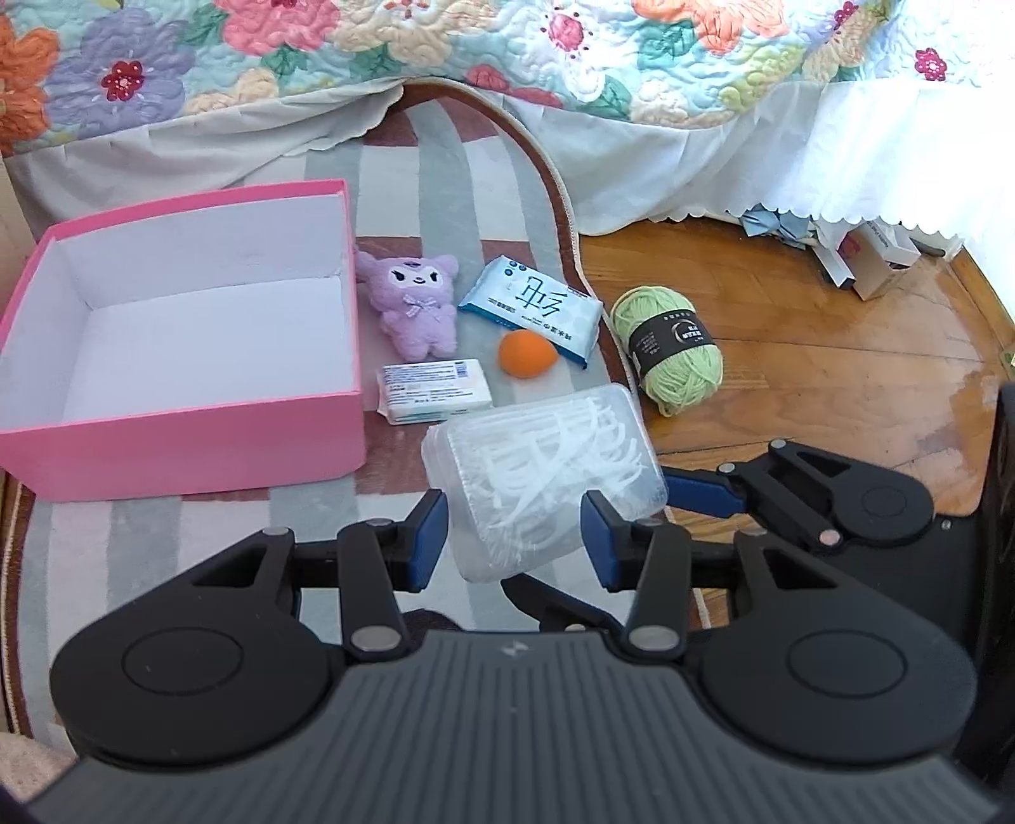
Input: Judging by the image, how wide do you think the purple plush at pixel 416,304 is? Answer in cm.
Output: It's about 7.2 centimetres across.
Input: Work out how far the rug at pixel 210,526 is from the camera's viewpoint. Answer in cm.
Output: The camera is 27.0 centimetres from the rug at pixel 210,526.
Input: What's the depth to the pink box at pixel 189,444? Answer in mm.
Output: The camera is 224 millimetres from the pink box at pixel 189,444.
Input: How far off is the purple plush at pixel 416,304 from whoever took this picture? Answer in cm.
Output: Depth: 37.3 centimetres.
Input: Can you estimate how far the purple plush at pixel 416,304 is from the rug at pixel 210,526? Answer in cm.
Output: About 23.3 centimetres apart.
